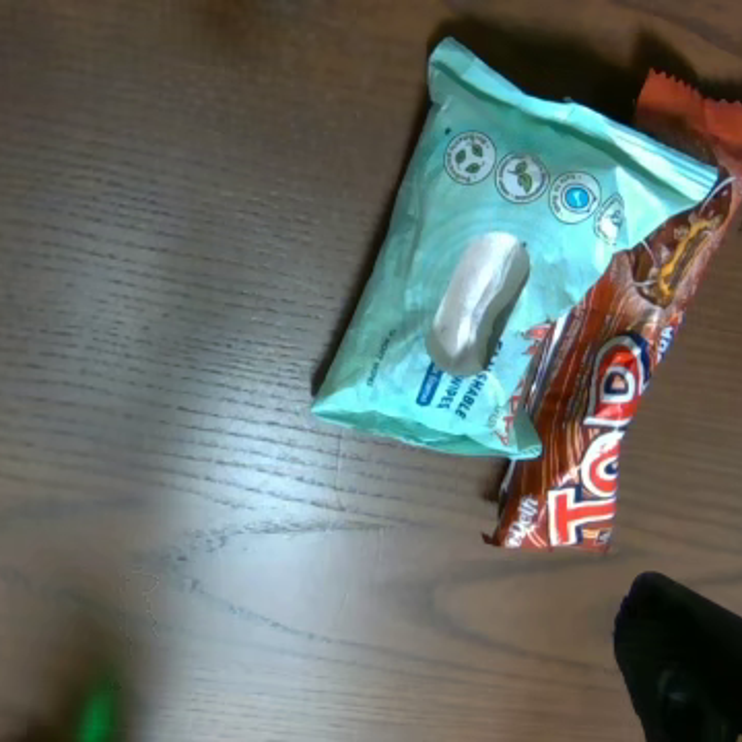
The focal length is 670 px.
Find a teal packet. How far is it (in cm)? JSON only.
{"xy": [541, 186], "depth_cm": 17.9}
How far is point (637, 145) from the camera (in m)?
0.178
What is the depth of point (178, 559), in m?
0.288
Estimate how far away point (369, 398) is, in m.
0.221
